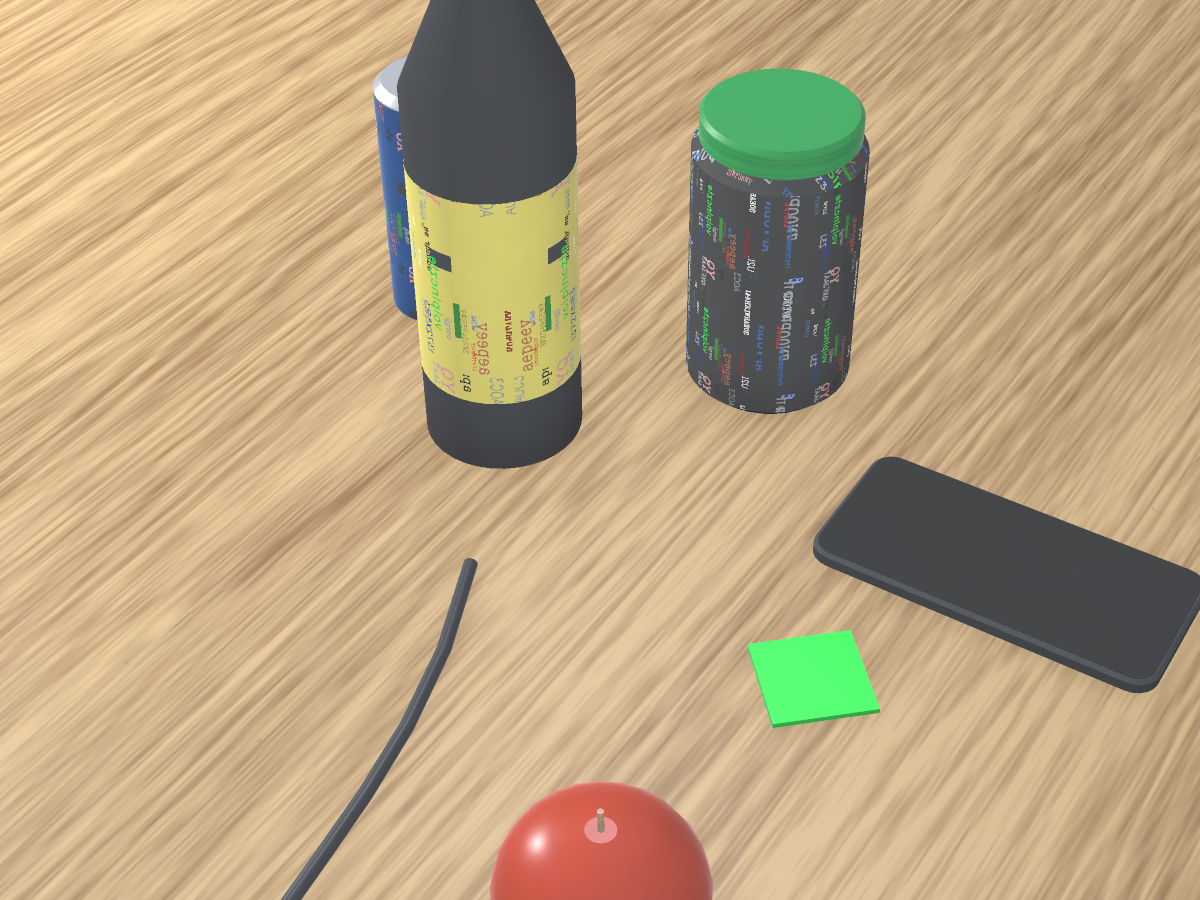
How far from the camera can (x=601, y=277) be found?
1.03 meters

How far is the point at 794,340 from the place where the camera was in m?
0.91

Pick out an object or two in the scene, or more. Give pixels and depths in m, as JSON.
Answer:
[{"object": "jar", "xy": [775, 239], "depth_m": 0.872}, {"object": "phone", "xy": [1013, 572], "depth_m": 0.852}]

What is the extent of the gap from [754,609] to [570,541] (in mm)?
92

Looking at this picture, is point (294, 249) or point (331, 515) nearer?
point (331, 515)

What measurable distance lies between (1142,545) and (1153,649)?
0.07 metres

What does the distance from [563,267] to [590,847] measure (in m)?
0.29

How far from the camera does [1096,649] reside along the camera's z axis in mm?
817

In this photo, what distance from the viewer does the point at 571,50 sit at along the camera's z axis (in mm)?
1213

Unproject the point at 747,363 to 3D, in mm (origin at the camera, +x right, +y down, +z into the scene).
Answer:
(70, -41, 922)

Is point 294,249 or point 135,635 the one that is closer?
point 135,635

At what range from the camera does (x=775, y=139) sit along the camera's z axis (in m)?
0.85

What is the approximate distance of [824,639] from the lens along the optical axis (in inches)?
32.72

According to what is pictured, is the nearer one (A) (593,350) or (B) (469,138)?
(B) (469,138)

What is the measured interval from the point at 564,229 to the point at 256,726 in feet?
0.82

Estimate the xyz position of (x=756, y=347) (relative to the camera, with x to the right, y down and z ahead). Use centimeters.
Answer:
(7.4, -4.8, 91.4)

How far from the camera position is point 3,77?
3.922ft

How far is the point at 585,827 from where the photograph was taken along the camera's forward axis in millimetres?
669
